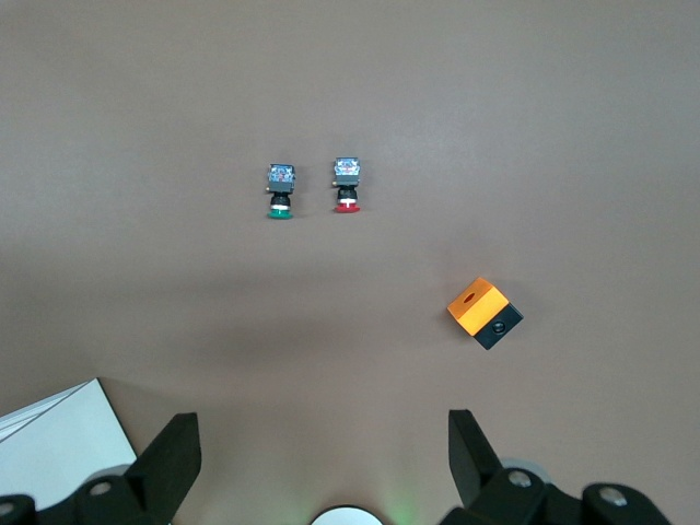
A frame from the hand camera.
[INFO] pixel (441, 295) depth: 67 centimeters
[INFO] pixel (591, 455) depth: 71 centimeters
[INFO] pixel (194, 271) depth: 67 centimeters
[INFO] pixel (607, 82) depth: 62 centimeters
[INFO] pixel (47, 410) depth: 59 centimeters
